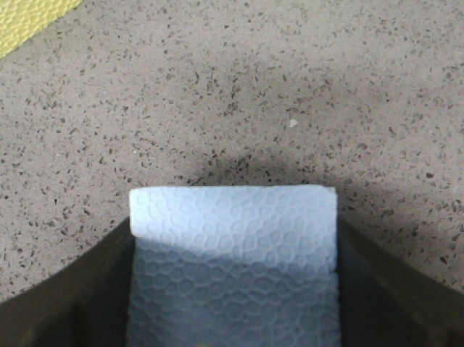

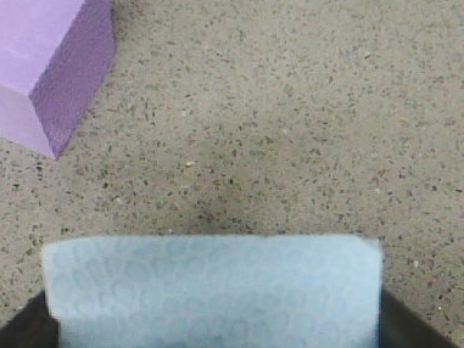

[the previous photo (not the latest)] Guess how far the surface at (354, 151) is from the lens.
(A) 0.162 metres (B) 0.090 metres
A
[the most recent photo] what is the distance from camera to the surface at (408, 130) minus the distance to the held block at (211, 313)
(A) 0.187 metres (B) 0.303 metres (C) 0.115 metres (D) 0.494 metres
A
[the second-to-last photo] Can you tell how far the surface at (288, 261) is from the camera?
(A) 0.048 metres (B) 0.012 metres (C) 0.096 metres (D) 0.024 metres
C
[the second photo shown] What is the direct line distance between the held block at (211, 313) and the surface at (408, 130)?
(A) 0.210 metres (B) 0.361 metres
A
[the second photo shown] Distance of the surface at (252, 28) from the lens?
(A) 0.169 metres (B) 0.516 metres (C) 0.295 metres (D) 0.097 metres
C
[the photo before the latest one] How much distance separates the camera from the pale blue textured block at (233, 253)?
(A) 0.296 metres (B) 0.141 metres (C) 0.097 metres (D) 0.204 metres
C
